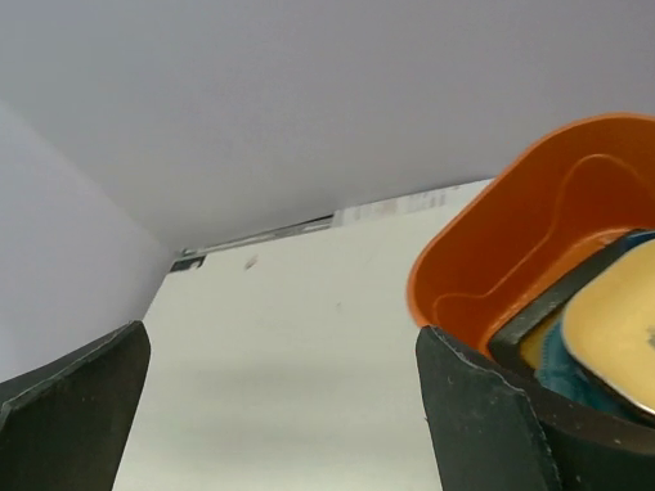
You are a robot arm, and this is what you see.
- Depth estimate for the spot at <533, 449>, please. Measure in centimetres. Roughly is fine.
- Estimated at 7 cm.
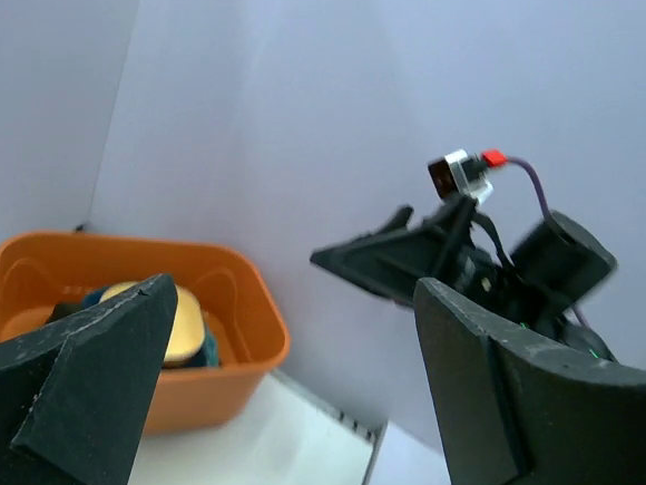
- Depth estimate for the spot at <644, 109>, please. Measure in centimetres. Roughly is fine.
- Estimated at 53 cm.
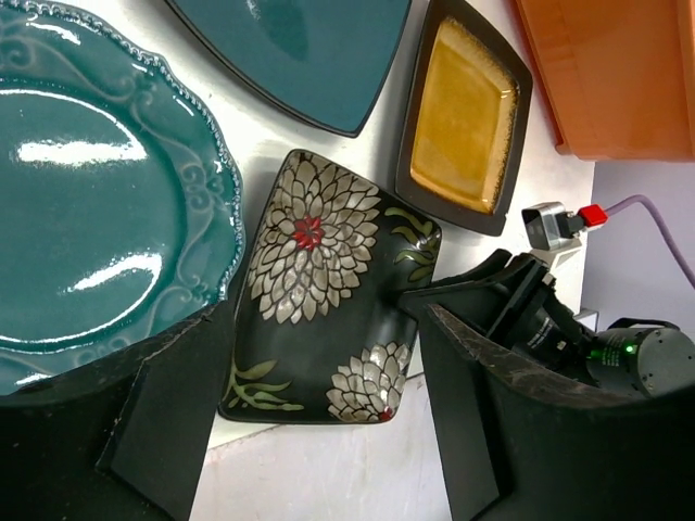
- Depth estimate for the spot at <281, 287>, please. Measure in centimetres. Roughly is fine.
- Estimated at 32 cm.
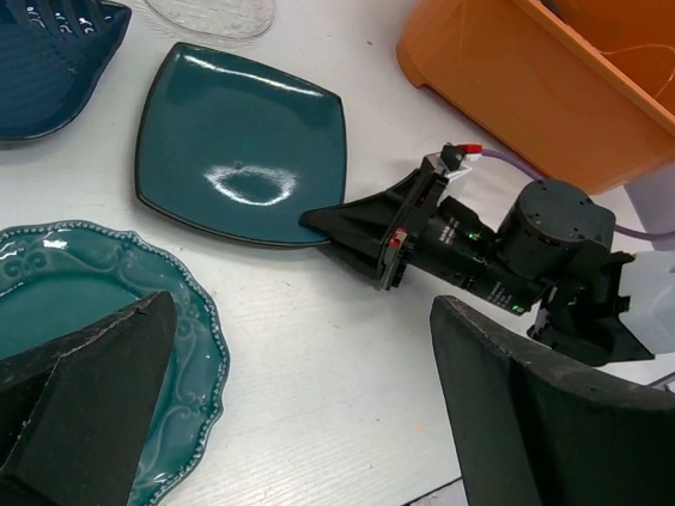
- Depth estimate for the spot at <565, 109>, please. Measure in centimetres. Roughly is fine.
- Estimated at 51 cm.
